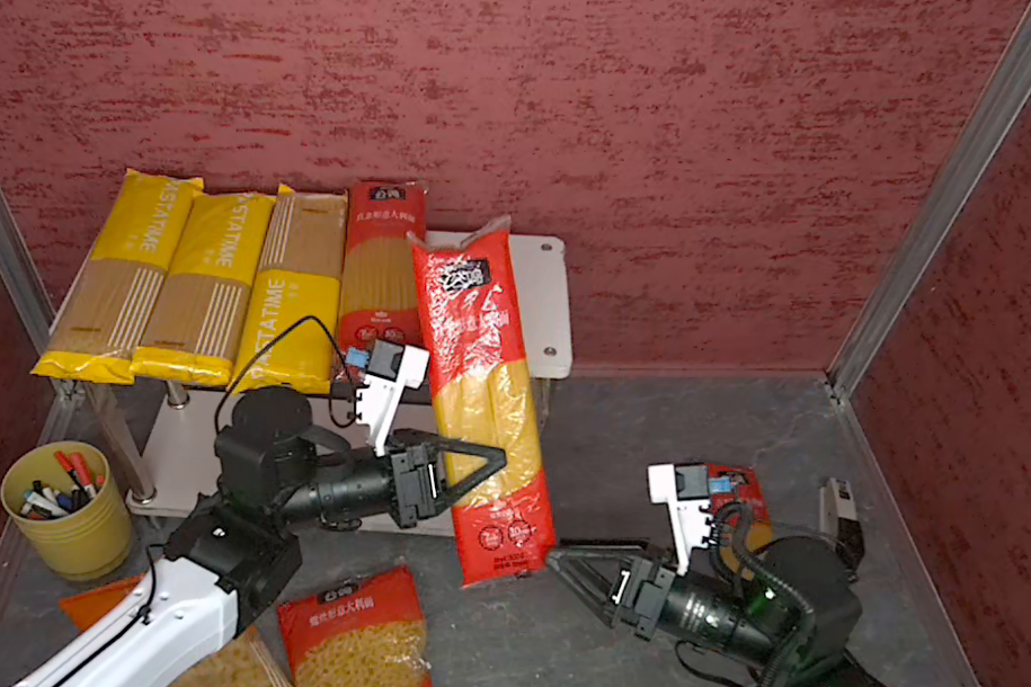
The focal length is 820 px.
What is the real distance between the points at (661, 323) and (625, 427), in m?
0.161
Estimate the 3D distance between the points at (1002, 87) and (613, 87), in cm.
42.6
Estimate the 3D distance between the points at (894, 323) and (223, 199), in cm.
93.4
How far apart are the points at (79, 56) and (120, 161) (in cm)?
12.6
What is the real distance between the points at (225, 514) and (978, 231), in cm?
95.1
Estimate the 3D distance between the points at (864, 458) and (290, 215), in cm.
90.4
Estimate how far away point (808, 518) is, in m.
1.077
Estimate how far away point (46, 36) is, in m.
0.884
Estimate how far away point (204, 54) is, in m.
0.890
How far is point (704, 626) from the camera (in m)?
0.647
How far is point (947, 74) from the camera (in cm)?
91.3
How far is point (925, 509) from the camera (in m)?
1.090
